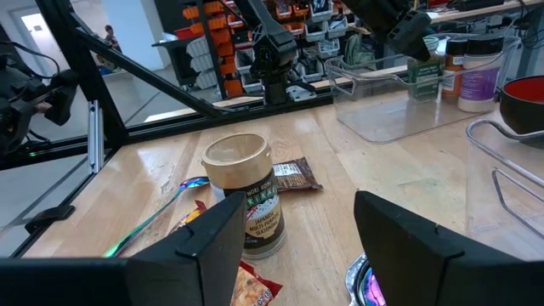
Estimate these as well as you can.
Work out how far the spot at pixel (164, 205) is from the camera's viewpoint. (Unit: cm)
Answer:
roughly 37.4 centimetres
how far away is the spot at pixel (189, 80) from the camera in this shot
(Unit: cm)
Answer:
roughly 358.1 centimetres
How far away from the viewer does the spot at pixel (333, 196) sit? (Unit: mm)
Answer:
roughly 328 millimetres
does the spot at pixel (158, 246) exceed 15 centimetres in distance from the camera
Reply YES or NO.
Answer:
NO
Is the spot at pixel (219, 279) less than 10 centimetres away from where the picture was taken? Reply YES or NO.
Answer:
YES
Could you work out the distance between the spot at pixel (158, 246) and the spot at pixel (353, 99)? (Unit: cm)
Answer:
roughly 40.6 centimetres
